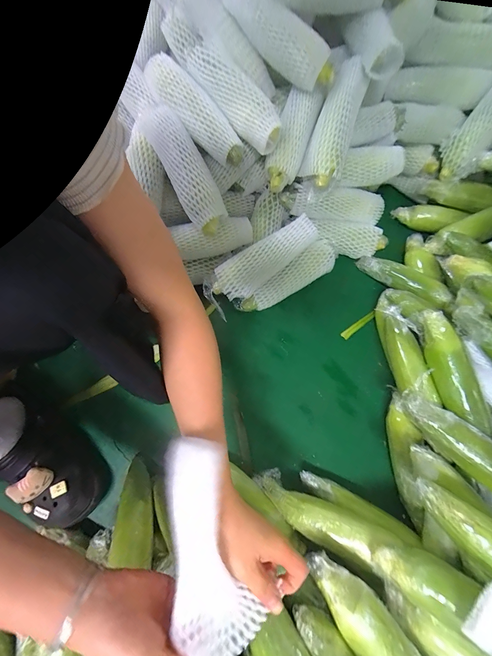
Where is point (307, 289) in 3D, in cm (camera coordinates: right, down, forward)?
(13.7, -8.5, 61.6)

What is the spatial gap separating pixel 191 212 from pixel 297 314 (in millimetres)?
295

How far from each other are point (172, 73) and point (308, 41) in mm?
233

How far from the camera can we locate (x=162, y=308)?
0.286 metres

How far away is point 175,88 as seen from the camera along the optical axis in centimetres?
47.6

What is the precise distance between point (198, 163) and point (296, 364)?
0.417 metres

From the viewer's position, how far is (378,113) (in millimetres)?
539

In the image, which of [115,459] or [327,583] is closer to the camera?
[327,583]

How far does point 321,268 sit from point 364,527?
45.4cm

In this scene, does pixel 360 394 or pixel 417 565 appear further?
pixel 360 394

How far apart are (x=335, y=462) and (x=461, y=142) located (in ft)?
2.274

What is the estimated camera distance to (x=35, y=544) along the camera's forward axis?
256mm

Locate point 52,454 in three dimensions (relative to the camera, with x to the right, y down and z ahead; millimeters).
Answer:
(-298, 194, 428)

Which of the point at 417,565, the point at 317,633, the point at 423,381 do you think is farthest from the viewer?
the point at 423,381

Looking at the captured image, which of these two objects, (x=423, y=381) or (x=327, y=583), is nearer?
(x=327, y=583)

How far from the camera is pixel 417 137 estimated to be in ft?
2.060

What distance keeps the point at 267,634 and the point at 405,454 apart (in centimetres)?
33.0

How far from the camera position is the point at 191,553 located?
254 millimetres

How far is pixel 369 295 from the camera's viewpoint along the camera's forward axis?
0.628 m

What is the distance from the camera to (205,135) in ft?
1.564

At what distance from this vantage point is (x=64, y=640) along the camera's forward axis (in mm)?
225

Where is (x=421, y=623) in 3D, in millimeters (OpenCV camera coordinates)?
(214, 360, 339)

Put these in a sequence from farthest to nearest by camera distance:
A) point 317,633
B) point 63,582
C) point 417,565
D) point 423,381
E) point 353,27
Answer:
point 353,27 → point 423,381 → point 417,565 → point 317,633 → point 63,582
